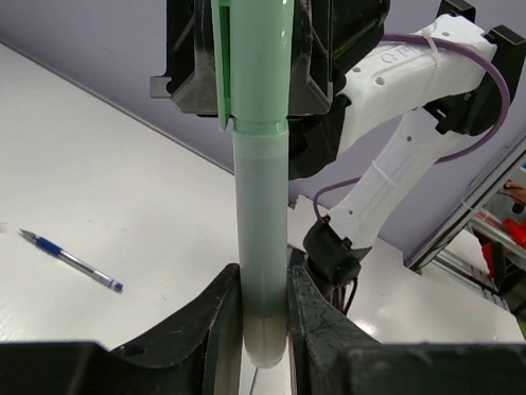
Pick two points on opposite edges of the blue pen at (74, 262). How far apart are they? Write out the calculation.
True size ≈ 14.0 cm
Endpoints: (20, 230), (121, 290)
Size in pixels = √((121 − 20)² + (290 − 230)²) = 117 px
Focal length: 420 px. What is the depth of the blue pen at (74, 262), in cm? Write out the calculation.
Depth = focal length × true size ÷ size in pixels = 420 × 14.0 ÷ 117 = 50.3 cm
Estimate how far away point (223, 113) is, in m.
0.09
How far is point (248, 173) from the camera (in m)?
0.10
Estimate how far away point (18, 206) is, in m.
0.52
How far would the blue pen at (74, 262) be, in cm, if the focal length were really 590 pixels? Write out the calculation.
Depth = focal length × true size ÷ size in pixels = 590 × 14.0 ÷ 117 = 70.6 cm
